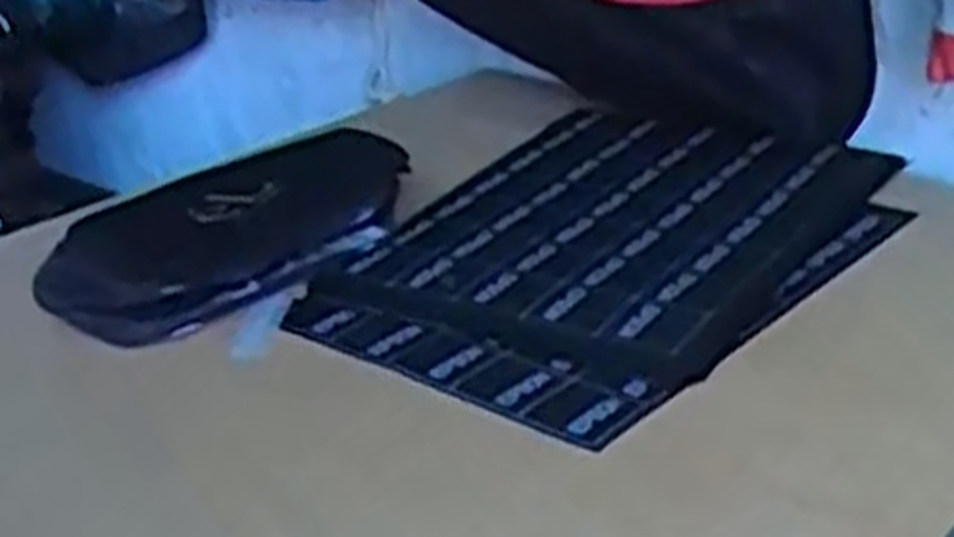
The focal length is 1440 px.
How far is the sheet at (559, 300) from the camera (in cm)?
77.8
